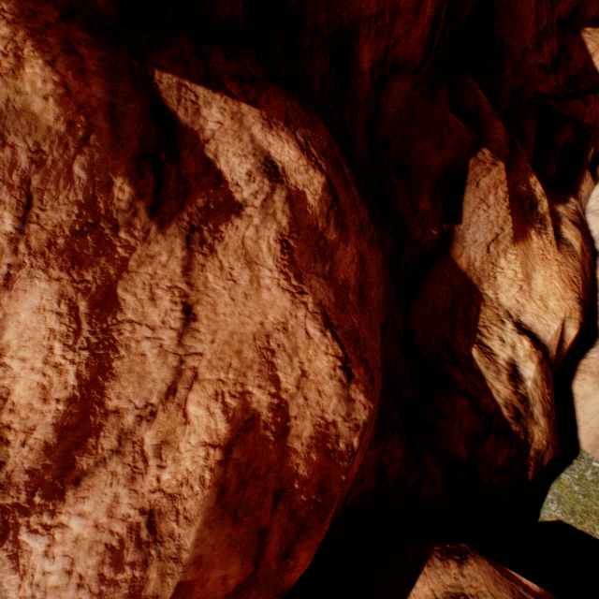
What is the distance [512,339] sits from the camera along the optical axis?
436 cm

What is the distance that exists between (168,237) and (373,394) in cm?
191

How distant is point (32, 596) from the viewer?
4.17 ft

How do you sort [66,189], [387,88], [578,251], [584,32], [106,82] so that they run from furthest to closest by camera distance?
[584,32], [578,251], [387,88], [106,82], [66,189]

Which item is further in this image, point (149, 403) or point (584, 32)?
point (584, 32)

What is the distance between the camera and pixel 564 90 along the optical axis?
8211 mm

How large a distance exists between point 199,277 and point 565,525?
18.9 ft

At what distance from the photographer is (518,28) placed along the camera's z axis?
713 cm

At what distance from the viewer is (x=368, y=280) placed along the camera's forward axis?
3.04 m

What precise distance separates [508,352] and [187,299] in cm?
445

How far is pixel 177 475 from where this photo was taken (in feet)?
5.32

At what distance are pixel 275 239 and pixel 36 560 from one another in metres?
2.21

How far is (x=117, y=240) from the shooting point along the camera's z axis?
1.97m

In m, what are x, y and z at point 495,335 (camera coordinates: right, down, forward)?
(2.85, 0.52, 4.36)

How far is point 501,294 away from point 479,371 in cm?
133

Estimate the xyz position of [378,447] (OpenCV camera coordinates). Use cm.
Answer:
(82, 154, 311)

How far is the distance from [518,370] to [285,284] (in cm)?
380

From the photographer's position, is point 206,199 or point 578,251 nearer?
point 206,199

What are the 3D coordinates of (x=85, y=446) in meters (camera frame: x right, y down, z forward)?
(-1.09, 0.75, 1.53)

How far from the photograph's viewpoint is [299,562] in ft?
6.19

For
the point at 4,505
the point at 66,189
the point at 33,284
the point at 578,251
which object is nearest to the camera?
the point at 4,505

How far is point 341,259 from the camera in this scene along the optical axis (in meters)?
2.82

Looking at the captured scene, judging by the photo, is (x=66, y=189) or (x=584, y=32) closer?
(x=66, y=189)
